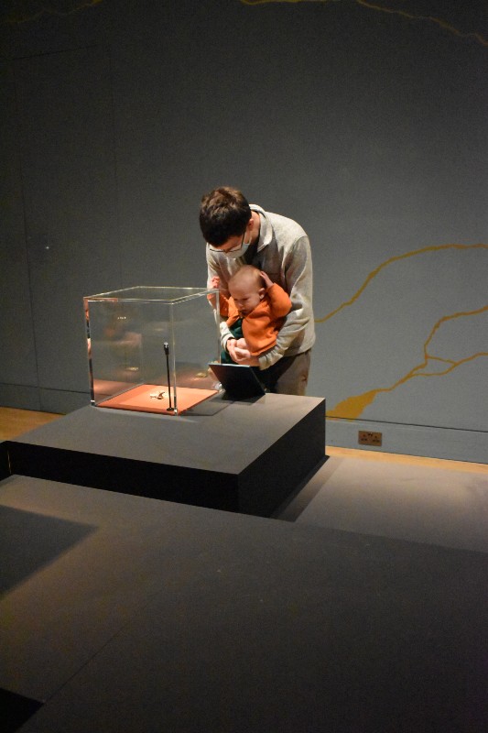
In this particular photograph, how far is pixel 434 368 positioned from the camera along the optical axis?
3189mm

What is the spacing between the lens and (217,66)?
329 cm

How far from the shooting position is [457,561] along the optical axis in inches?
45.6

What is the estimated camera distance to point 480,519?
159cm

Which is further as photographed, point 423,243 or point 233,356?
point 423,243

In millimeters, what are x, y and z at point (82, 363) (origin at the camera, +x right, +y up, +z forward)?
(-990, 20, 4039)

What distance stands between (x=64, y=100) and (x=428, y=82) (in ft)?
6.62

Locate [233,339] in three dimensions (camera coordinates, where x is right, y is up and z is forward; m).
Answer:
(-0.04, 0.09, 2.15)

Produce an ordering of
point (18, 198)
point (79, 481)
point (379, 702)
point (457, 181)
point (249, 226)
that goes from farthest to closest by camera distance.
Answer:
point (18, 198), point (457, 181), point (249, 226), point (79, 481), point (379, 702)

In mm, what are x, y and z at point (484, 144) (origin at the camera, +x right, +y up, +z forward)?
(1063, 980, 2900)

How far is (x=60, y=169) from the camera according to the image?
3846 mm

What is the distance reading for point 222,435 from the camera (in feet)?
5.54

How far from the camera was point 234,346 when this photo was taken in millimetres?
2127

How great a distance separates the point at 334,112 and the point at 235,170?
1.90ft

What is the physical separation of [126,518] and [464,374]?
7.26ft

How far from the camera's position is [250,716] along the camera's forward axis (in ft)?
2.55

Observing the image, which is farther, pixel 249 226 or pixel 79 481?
pixel 249 226

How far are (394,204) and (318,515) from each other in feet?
6.45

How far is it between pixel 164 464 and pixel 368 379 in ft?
6.61

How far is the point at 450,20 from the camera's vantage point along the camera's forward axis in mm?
2854

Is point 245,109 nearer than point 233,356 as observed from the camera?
No

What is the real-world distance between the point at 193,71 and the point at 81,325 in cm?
160

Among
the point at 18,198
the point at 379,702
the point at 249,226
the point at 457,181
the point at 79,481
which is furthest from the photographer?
the point at 18,198
